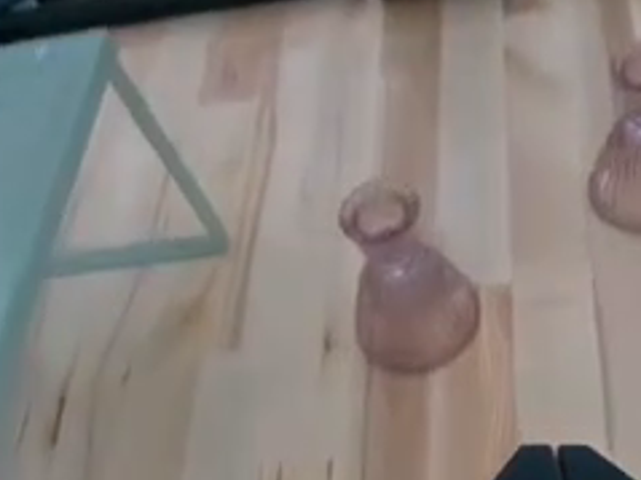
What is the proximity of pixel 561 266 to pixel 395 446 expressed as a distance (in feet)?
0.457

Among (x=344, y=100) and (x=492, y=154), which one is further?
(x=344, y=100)

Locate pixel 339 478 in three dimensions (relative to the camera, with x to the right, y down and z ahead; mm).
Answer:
(10, 121, 438)

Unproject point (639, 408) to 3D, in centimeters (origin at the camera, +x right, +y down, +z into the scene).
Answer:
(15.8, 8.3, 40.9)

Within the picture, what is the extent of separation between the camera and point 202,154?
0.636 m

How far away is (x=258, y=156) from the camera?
617 mm

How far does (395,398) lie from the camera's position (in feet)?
1.501

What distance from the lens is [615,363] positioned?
42.8 centimetres

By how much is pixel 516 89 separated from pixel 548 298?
0.580ft

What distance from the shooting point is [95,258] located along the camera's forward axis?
1.960ft

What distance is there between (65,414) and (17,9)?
1.348 feet

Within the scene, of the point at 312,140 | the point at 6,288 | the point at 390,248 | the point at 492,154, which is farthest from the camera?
the point at 312,140

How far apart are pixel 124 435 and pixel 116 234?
158mm

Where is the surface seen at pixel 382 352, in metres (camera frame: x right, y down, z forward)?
(0.034, 0.061, 0.470)

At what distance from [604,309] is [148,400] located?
0.853 ft

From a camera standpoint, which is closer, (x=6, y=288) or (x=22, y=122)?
(x=6, y=288)

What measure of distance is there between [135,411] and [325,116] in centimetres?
24.2

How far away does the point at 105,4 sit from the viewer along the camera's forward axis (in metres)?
0.771

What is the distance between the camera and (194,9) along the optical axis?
0.751 meters

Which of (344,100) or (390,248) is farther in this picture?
(344,100)

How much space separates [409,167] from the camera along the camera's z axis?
1.858 ft

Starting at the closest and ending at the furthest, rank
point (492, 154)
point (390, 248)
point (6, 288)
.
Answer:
point (6, 288) → point (390, 248) → point (492, 154)

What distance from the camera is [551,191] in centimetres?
51.7
